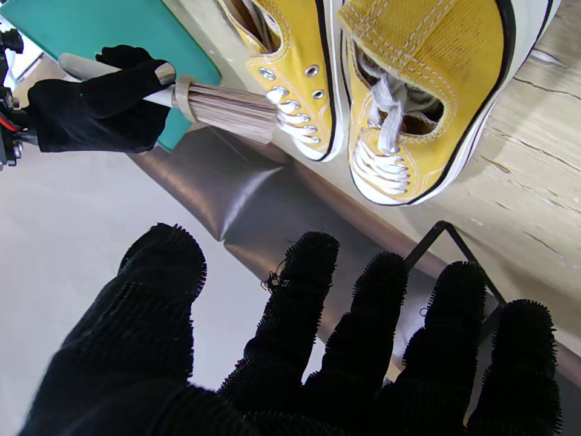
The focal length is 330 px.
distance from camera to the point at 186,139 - 73.6 cm
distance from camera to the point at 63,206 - 76.0 cm
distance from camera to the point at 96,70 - 26.8 cm
